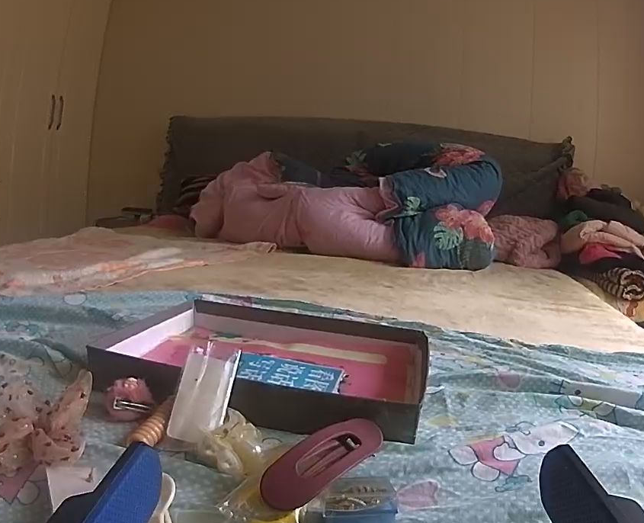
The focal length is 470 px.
Q: Find the maroon clip and give the pixel. Answer "n/a" if you can't see it.
A: (322, 464)
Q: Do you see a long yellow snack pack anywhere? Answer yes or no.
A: No.
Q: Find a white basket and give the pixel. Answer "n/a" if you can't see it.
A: n/a
